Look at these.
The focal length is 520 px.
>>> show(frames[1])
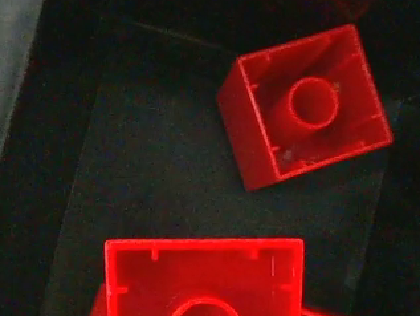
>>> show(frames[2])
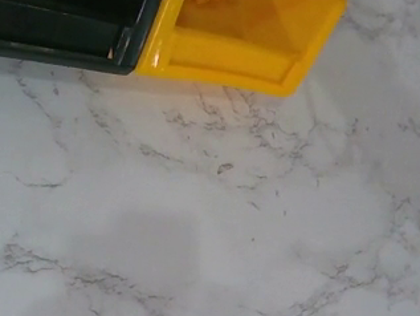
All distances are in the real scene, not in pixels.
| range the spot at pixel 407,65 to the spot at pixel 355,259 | 0.214 meters |
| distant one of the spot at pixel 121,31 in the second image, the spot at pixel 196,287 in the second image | the spot at pixel 196,287 in the second image |
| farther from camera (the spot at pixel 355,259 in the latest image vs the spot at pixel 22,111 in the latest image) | the spot at pixel 355,259 in the latest image |
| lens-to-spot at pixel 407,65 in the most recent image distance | 0.512 meters |
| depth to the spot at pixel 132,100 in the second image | 0.302 meters |
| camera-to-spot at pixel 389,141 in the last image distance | 0.464 meters |
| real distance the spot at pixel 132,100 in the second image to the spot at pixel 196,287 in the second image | 0.115 meters |
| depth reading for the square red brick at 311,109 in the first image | 0.143 meters |
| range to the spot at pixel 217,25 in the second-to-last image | 0.158 meters |
